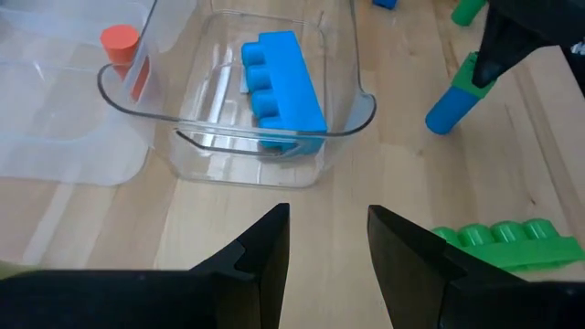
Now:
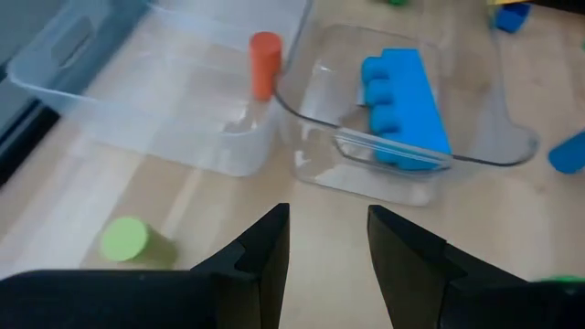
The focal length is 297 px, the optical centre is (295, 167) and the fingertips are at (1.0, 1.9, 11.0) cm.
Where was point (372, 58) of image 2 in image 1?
[249, 44]
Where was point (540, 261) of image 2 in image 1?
[422, 220]
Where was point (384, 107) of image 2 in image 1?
[262, 92]
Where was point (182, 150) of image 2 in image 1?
[36, 166]
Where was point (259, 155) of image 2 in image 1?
[135, 158]
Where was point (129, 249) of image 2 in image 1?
out of view
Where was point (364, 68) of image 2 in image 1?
[243, 54]
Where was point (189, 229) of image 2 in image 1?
[58, 252]
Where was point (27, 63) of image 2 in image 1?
out of view
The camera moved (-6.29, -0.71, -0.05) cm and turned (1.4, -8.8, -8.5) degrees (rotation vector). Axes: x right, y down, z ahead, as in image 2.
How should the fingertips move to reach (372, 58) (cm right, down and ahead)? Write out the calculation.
In image 1: (249, 44)
Lens distortion: small
With the camera's turn undone = (249, 44) rotated by (-1.4, 8.8, 8.5) degrees = (313, 51)
Shift in x = 313 - 372 = -59 px
Pixels from centre = 313 - 295 = 18 px
Depth = (focal length * move right - pixels from centre * move ahead) / shift = (297 * (-6.29) - 18 * (-0.05)) / (-59) = (-1868.13 - (-0.9)) / (-59) = -1867.23 / (-59) = 31.6 cm
Right of the camera = (x - centre x) * depth / focal length = (372 - 295) * 31.6 / 297 = 8.2 cm
Down from the camera = (y - centre y) * depth / focal length = (58 - 167) * 31.6 / 297 = -11.6 cm
From the fingertips = (right, down, depth) - fingertips = (8.2, -11.6, 31.6) - (1.0, 1.9, 11.0) = (7.2, -13.5, 20.6) cm
Would the fingertips close on that exact spot? no
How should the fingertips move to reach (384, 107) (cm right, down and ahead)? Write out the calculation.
In image 1: (262, 92)
Lens distortion: small
With the camera's turn undone = (262, 92) rotated by (-1.4, 8.8, 8.5) degrees = (318, 99)
Shift in x = 318 - 384 = -66 px
Pixels from centre = 318 - 295 = 23 px
Depth = (focal length * move right - pixels from centre * move ahead) / shift = (297 * (-6.29) - 23 * (-0.05)) / (-66) = (-1868.13 - (-1.15)) / (-66) = -1866.98 / (-66) = 28.3 cm
Right of the camera = (x - centre x) * depth / focal length = (384 - 295) * 28.3 / 297 = 8.5 cm
Down from the camera = (y - centre y) * depth / focal length = (107 - 167) * 28.3 / 297 = -5.7 cm
From the fingertips = (right, down, depth) - fingertips = (8.5, -5.7, 28.3) - (1.0, 1.9, 11.0) = (7.5, -7.6, 17.3) cm
Would the fingertips close on that exact spot? no
